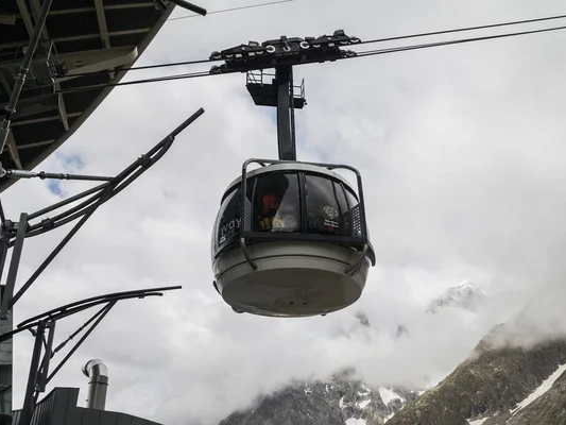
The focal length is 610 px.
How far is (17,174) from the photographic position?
30.4ft

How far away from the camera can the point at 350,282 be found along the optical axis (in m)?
8.14

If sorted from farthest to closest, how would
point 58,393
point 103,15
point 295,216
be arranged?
point 58,393 > point 103,15 > point 295,216

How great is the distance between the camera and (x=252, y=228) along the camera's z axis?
788 centimetres

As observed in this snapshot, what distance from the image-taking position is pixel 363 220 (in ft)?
27.0

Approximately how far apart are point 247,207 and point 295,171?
35.0 inches

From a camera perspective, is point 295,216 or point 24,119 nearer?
point 295,216

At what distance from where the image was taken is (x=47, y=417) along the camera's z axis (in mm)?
19221

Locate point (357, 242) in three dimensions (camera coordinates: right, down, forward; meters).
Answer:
(0.96, 0.39, 7.88)

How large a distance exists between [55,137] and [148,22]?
5.34 metres

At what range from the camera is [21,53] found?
51.8 ft

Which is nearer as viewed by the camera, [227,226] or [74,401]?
[227,226]

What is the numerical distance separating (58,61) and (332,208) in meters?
9.52

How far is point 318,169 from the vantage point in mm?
8511

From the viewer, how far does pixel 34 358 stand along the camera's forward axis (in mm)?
12064

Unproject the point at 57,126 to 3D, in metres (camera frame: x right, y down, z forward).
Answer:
(-7.26, -2.75, 19.58)

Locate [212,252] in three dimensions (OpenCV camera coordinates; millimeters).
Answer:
(-1002, 570, 8705)

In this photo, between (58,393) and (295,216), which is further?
(58,393)

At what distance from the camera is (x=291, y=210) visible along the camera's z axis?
7.97m

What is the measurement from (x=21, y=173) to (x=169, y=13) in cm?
918

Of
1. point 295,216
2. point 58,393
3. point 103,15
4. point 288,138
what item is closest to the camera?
point 295,216

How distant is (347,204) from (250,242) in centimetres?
151

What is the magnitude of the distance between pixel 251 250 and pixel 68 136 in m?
13.9
